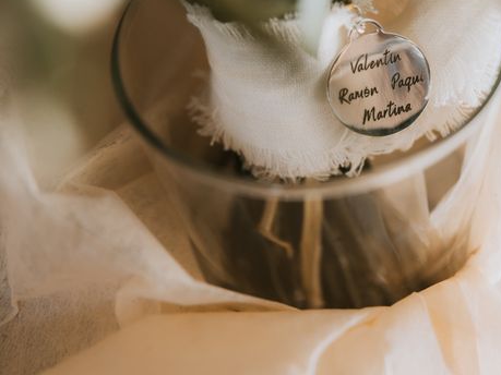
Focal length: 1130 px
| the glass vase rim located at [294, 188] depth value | 11 in |
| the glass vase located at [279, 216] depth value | 12 in |
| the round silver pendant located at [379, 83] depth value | 11 in |
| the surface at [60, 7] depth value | 7 in |
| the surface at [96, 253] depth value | 13 in |
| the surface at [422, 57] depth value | 11 in |
